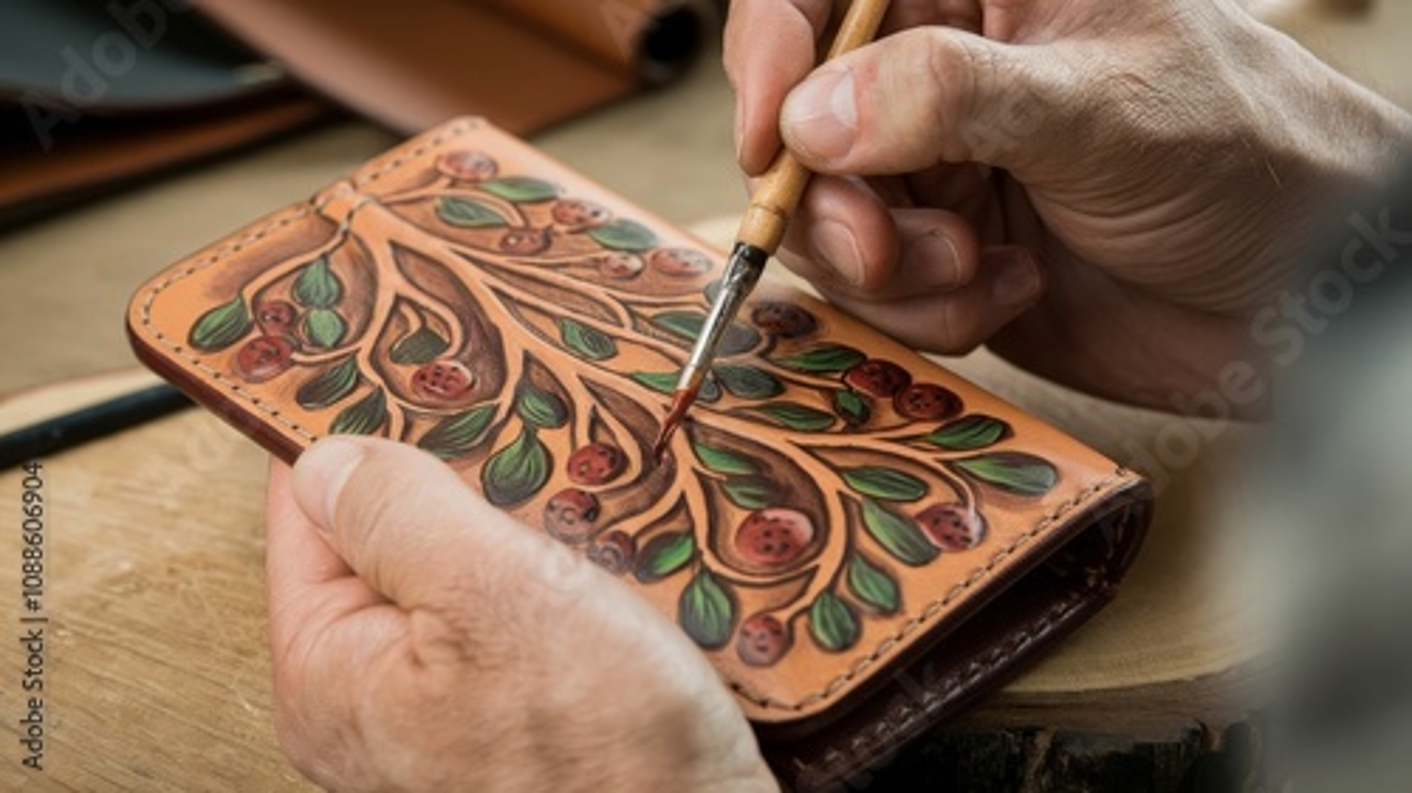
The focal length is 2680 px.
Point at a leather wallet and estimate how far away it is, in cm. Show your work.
Position in the image: (569, 399)
Edges: (230, 238), (1077, 619)
Span in the image = sqrt((1077 - 230)^2 + (619 - 238)^2) = 929 px
Real span ≈ 17.0 cm
Distance from the camera = focal length * real span / span in the image = 2680 * 17.0 / 929 = 49.0 cm
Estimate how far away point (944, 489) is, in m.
0.474
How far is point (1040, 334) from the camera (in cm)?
57.9
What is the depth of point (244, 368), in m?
0.505
